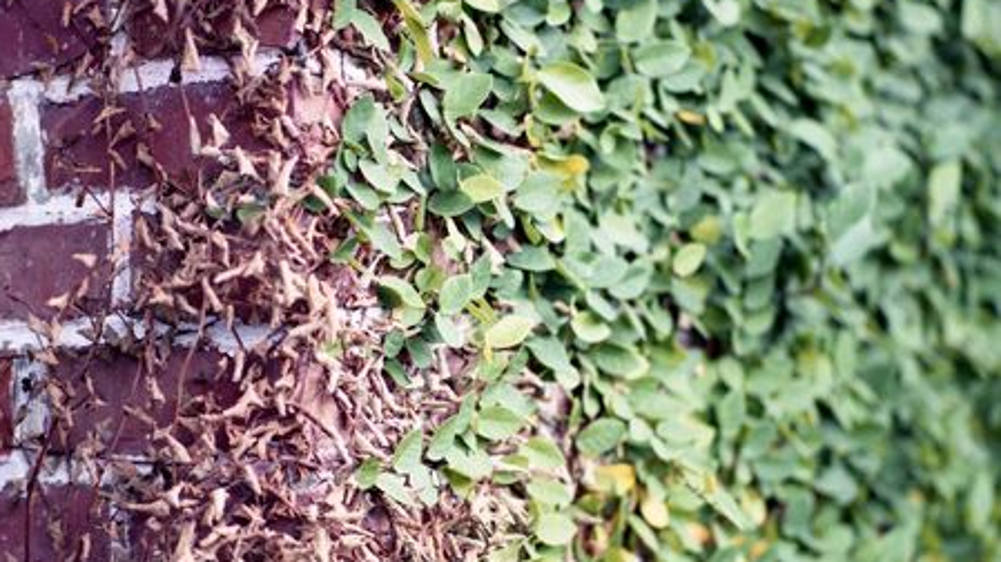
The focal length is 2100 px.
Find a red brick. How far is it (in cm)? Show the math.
Position in the image: (139, 126)
Edges: (45, 154), (241, 114)
Apparent span = √((241 - 45)² + (154 - 114)²) = 200 px
Physical span ≈ 10.8 cm
Distance = focal length × physical span / apparent span = 2100 × 10.8 / 200 = 113.4 cm
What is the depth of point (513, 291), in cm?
127.9
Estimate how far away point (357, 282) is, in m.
1.161
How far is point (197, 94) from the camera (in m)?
1.122
